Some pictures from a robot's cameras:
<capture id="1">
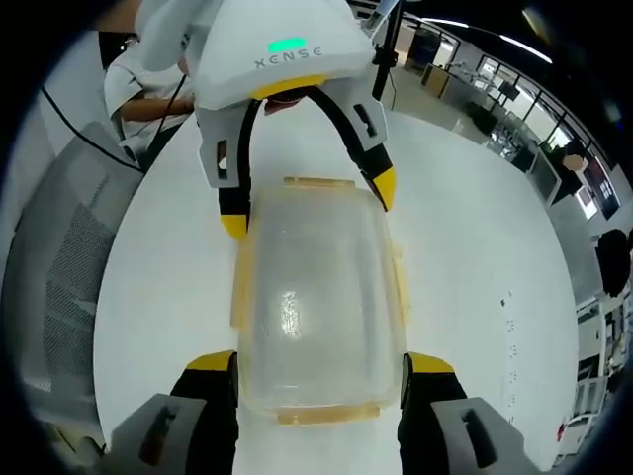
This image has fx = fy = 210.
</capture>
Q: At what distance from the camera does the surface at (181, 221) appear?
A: 22.0 centimeters
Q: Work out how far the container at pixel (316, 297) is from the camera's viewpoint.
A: 17.9 centimeters
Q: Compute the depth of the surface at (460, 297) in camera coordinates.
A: 21.1 centimeters
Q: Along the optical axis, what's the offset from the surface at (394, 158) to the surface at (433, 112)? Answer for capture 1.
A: 196.7 centimeters
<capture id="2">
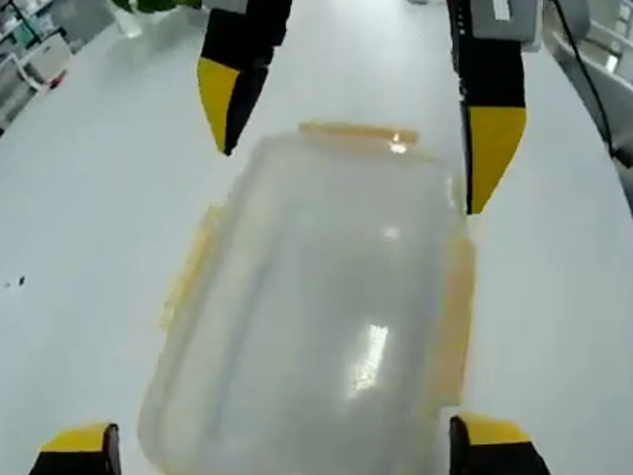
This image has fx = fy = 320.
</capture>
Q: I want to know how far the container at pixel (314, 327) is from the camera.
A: 18.2 centimeters
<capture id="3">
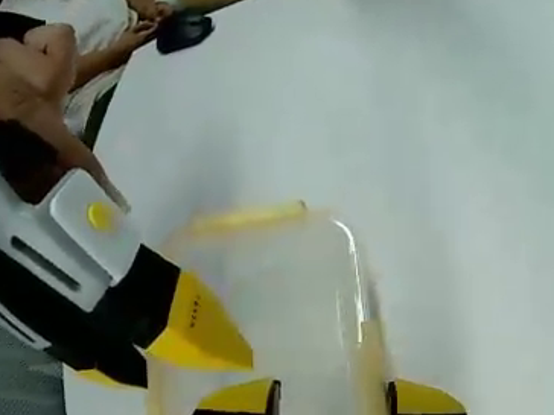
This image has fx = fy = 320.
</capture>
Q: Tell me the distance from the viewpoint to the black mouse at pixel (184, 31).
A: 41.6 centimeters
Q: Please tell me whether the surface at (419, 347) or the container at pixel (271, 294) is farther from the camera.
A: The container at pixel (271, 294)
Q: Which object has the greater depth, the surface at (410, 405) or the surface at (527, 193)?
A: The surface at (527, 193)
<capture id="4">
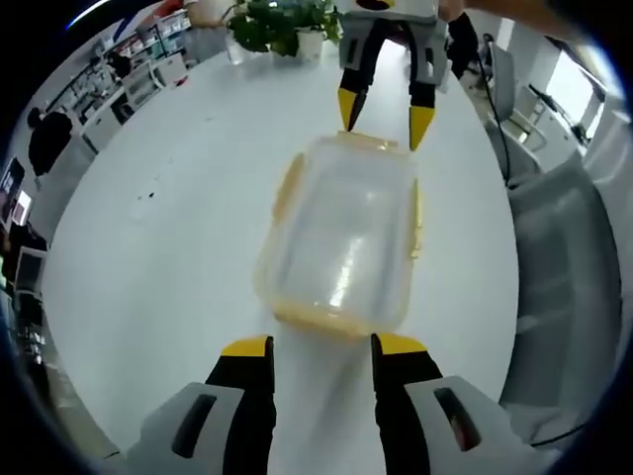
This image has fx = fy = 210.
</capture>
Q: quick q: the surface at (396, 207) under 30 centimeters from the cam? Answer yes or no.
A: Yes
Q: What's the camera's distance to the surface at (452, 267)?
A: 21.3 centimeters
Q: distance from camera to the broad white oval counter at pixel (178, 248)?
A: 22.7 centimeters
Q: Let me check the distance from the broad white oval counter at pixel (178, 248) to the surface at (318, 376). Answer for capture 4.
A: 22.6 centimeters
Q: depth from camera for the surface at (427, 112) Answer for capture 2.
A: 27.0 centimeters
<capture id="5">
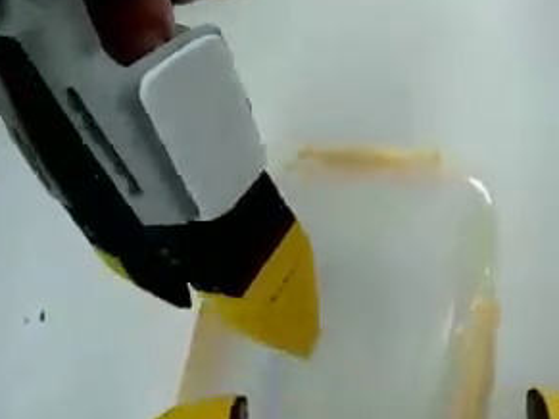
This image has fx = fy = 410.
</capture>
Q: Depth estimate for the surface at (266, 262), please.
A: 9.8 centimeters
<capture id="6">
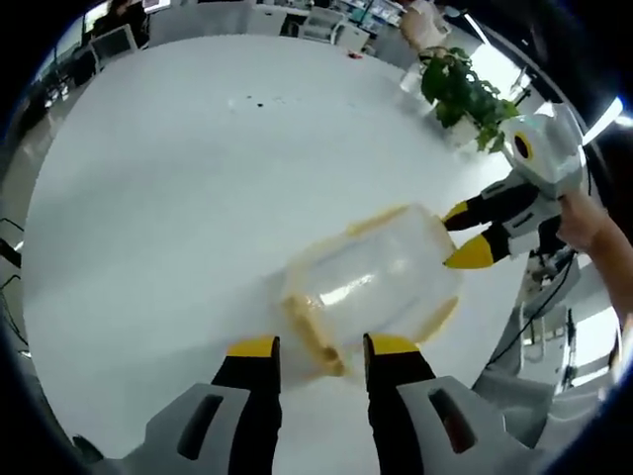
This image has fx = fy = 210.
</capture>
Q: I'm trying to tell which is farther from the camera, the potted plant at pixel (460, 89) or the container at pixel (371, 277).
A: The potted plant
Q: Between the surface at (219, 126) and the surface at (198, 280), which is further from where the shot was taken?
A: The surface at (219, 126)
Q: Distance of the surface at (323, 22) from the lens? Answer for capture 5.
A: 35.0 centimeters
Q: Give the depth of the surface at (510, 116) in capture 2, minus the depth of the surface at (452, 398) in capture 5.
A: -7.4 centimeters
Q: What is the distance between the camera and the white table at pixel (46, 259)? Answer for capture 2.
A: 25.4 centimeters
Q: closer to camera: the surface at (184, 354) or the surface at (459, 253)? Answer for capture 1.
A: The surface at (184, 354)
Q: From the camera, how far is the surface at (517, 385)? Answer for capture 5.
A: 15.9 centimeters
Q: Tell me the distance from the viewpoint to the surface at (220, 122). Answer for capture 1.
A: 10.1 centimeters
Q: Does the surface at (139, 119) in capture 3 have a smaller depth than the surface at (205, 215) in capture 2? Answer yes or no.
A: No
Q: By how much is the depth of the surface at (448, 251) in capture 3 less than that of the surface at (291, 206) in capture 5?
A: 8.5 centimeters
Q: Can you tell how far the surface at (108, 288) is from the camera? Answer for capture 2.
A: 22.2 centimeters
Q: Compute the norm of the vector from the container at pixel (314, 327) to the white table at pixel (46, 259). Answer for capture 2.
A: 29.2 centimeters
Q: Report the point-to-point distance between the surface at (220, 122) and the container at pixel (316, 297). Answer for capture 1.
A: 15.4 centimeters
